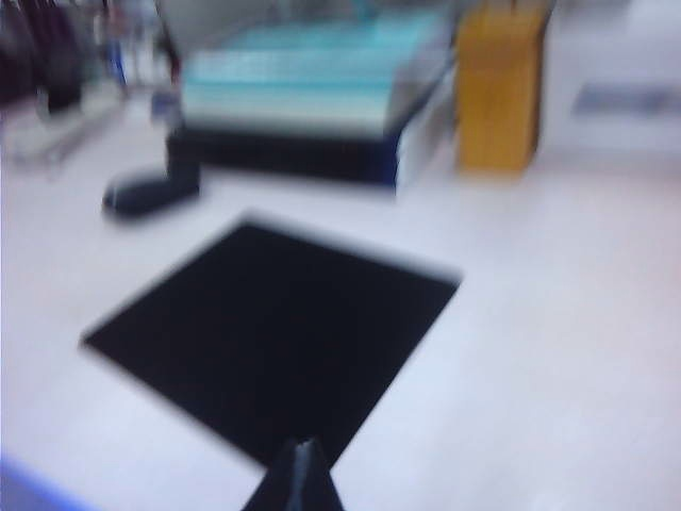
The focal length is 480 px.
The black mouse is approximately 4 cm in width.
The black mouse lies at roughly 47 cm from the camera.
